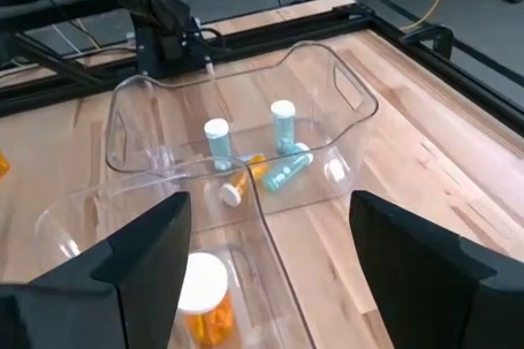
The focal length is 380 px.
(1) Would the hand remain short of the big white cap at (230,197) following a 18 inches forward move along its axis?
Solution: no
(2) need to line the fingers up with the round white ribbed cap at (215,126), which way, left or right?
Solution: It's left for the round white ribbed cap at (215,126).
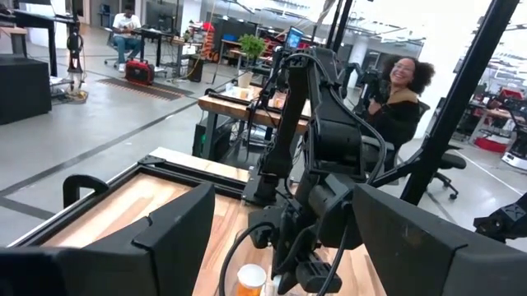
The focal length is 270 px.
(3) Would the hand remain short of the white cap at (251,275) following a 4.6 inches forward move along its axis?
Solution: yes
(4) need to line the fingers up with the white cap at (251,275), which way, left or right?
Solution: It's left for the white cap at (251,275).
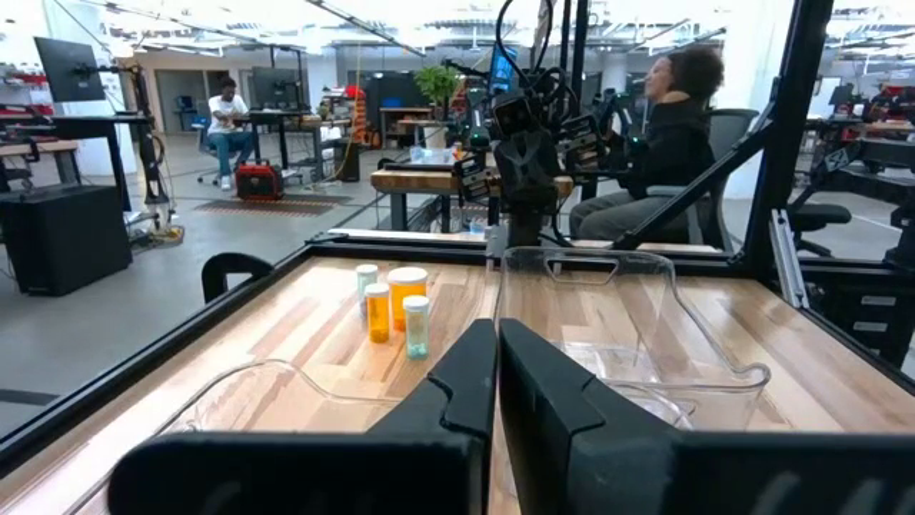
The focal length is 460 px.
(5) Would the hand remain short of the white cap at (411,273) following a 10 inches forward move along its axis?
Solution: yes
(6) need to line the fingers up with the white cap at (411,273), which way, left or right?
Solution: It's left for the white cap at (411,273).
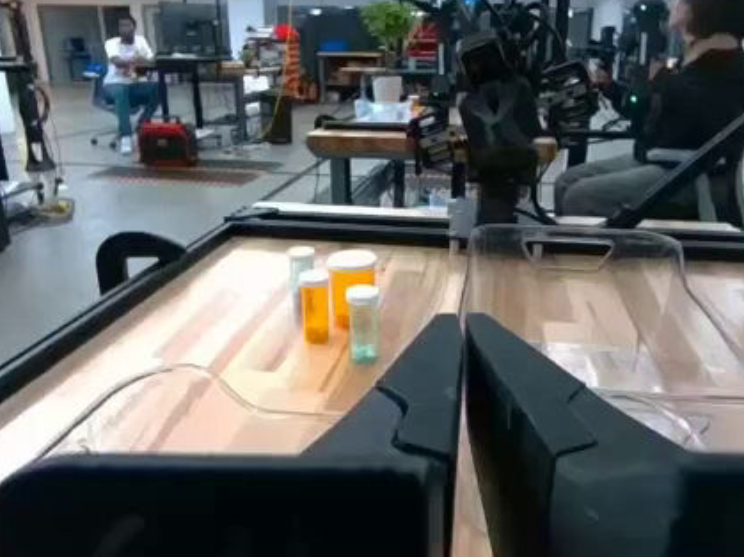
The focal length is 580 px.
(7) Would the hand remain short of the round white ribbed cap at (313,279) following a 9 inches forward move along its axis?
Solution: yes
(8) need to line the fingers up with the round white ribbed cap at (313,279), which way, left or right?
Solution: It's left for the round white ribbed cap at (313,279).
